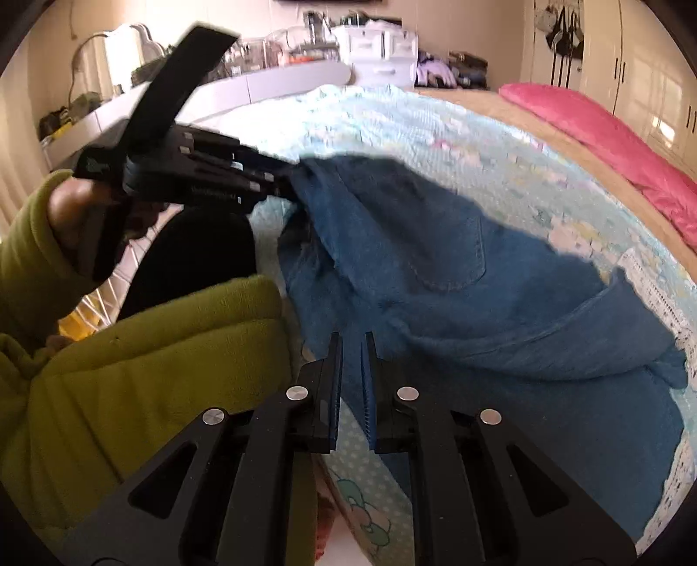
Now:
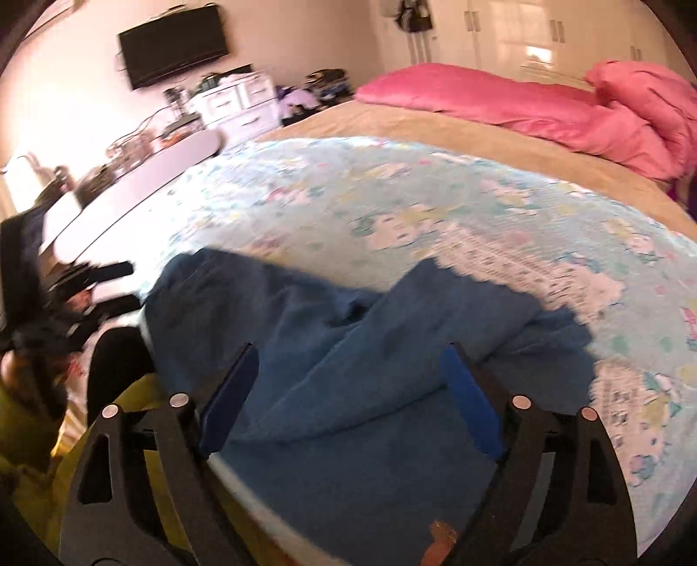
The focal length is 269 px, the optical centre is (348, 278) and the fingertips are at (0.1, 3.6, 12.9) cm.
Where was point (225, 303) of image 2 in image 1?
[422, 211]
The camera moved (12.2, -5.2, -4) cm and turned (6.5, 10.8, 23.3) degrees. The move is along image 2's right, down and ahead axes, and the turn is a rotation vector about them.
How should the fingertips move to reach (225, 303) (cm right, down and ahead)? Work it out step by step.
Match in image 1: (422, 211)
Lens distortion: too large to triangulate
Depth ~ 25.6 cm
Right of the camera ~ -12.7 cm
Down from the camera ~ 2.6 cm
Offset = (right, down, depth) - fingertips = (-12.7, 2.6, 25.6) - (0.1, 3.6, 12.9) = (-12.8, -1.0, 12.7) cm
Between the fingers? no
